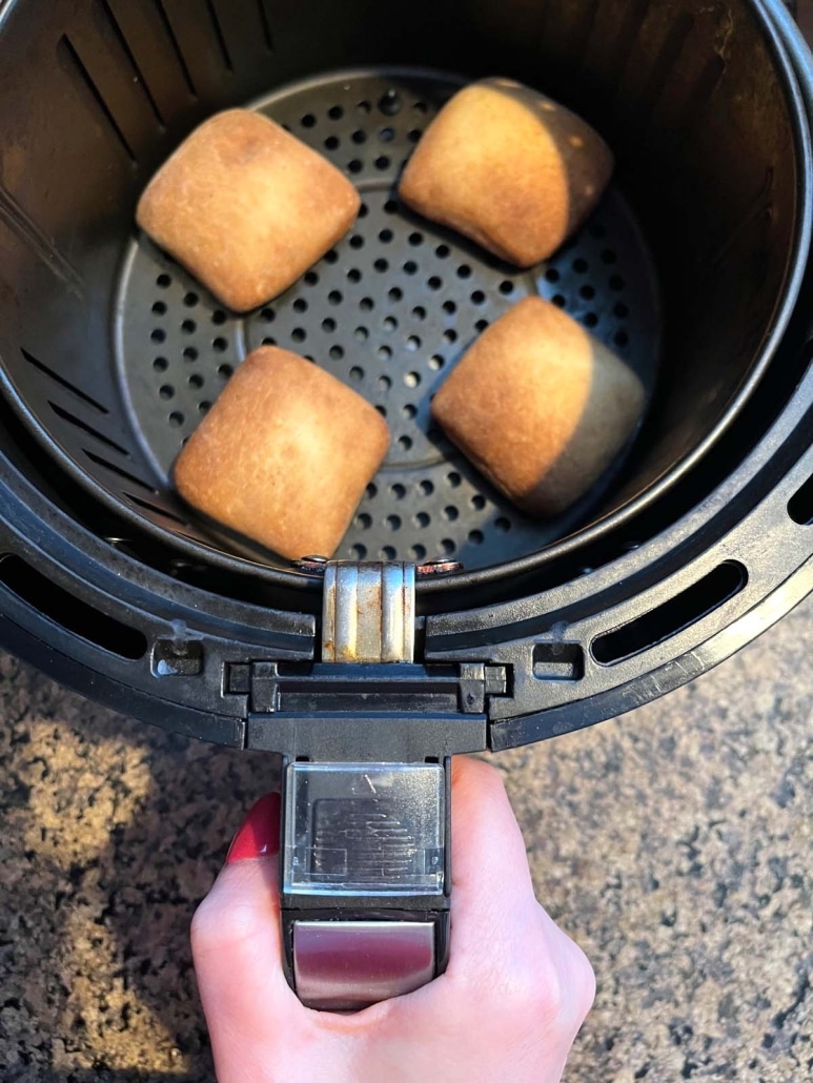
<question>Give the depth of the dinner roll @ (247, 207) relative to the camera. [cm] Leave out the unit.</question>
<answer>40.4</answer>
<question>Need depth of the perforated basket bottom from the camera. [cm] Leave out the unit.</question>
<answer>42.6</answer>
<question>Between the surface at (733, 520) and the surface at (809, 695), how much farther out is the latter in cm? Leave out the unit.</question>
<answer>10.0</answer>
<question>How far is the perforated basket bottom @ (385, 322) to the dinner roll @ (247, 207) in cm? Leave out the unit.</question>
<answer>6.0</answer>
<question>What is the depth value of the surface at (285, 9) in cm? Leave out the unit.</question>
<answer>40.0</answer>
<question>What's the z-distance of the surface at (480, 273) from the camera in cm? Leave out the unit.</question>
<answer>42.8</answer>
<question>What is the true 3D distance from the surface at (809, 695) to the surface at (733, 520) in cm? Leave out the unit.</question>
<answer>12.6</answer>
